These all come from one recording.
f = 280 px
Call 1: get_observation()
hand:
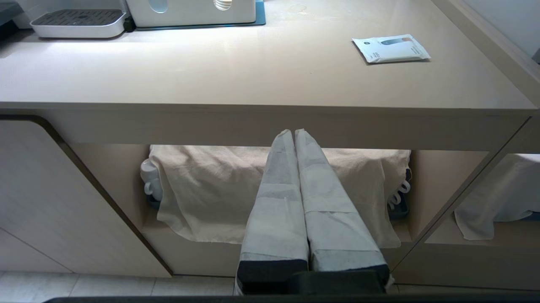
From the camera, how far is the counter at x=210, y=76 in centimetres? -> 48.1 cm
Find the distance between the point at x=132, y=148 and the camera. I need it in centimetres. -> 72.6 cm
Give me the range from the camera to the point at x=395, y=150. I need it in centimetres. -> 72.2 cm
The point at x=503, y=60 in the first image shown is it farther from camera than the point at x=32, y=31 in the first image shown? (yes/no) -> no
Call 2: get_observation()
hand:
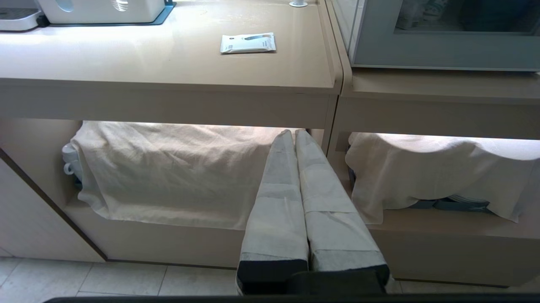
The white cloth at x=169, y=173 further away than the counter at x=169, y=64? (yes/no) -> yes
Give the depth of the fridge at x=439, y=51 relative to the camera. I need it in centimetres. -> 49.4 cm
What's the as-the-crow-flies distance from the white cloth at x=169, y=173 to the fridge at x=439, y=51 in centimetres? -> 75.3 cm
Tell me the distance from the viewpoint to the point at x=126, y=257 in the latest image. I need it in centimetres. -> 111.2 cm
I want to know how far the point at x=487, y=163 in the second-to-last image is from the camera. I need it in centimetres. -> 51.6 cm
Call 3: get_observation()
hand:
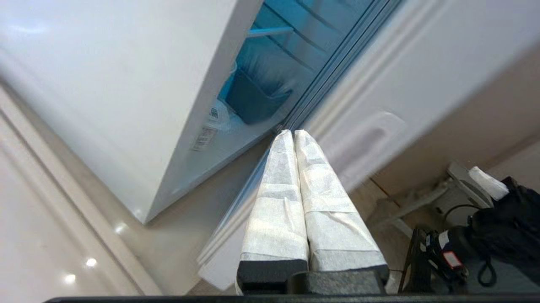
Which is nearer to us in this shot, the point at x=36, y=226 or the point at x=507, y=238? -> the point at x=36, y=226
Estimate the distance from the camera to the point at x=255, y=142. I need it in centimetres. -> 53.2 cm
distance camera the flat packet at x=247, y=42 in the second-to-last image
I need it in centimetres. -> 62.2 cm
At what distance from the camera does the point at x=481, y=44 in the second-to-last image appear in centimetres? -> 48.3 cm
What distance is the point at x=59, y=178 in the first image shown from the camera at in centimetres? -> 60.5 cm
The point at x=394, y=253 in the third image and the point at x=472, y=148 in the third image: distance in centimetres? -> 63.9 cm
